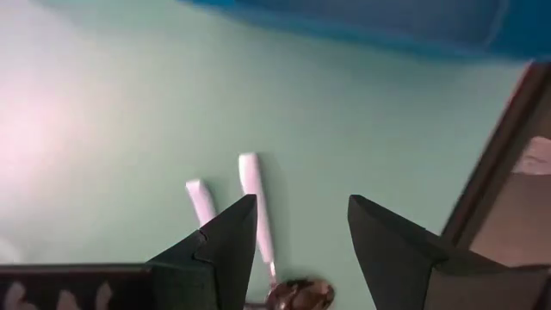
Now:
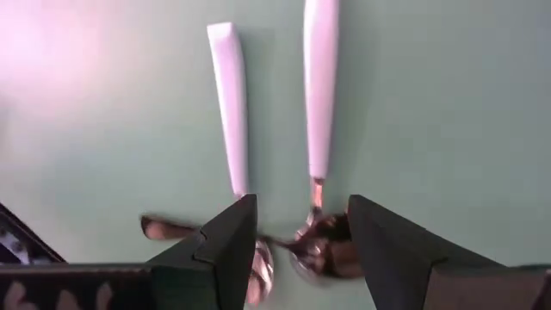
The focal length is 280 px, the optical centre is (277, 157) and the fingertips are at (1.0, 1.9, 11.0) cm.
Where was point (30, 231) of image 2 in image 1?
out of view
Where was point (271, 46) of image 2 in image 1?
[226, 186]
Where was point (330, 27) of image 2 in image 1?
[255, 175]
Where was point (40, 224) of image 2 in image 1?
out of view
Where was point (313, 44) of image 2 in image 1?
[248, 185]
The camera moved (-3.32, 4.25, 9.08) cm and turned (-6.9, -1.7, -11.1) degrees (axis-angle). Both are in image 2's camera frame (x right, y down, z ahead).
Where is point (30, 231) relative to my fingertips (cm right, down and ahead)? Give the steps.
Same point in image 1: out of view, so can't triangulate
Depth by eye ≈ 22.1 cm
Right of the camera ≈ -19.8 cm
Down from the camera ≈ 5.9 cm
From the fingertips = (right, down, depth) − fingertips = (-19.8, 5.9, 22.1) − (1.0, 1.9, 11.0) = (-20.8, 4.0, 11.1) cm
Between the fingers? no
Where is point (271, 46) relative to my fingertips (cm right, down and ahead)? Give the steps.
Same point in image 1: (226, 186)
Lens distortion: small
With the camera's turn undone = (226, 186) rotated by (6.9, 1.7, 11.1) degrees = (233, 143)
Parallax in y = 143 − 46 = 97 px
Pixels from centre = 143 − 157 = -14 px
Depth = (focal length × move down − pixels from centre × move ahead) / parallax = (280 × 4.25 − (-14) × 9.08) / 97 = (1190 − (-127.12)) / 97 = 1317.12 / 97 = 13.6 cm
Right of the camera = (x − centre x) × depth / focal length = (271 − 277) × 13.6 / 280 = -0.3 cm
Down from the camera = (y − centre y) × depth / focal length = (46 − 157) × 13.6 / 280 = -5.4 cm
From the fingertips = (right, down, depth) − fingertips = (-0.3, -5.4, 13.6) − (1.0, 1.9, 11.0) = (-1.3, -7.3, 2.6) cm
Between the fingers? no
